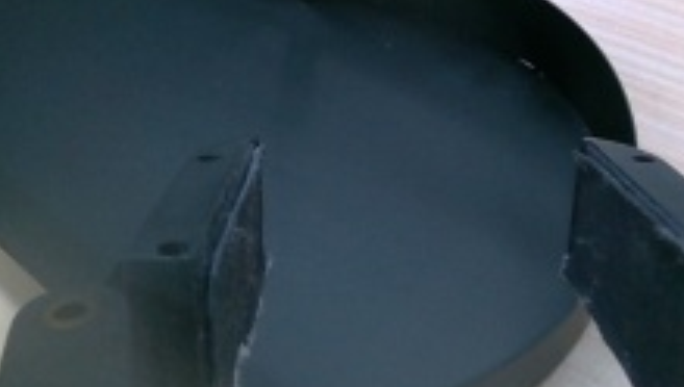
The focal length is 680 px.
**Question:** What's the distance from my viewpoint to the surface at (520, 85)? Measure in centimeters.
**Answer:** About 22.1 centimeters.

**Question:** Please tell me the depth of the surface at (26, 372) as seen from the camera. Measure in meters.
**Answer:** That's 0.062 meters.

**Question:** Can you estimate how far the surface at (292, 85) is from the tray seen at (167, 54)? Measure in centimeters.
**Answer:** Estimated: 5.5 centimeters.

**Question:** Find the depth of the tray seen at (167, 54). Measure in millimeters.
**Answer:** 256 millimeters.

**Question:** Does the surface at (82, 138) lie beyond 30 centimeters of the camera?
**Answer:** Nope

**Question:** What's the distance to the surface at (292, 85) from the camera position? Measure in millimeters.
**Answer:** Maybe 237 millimeters.

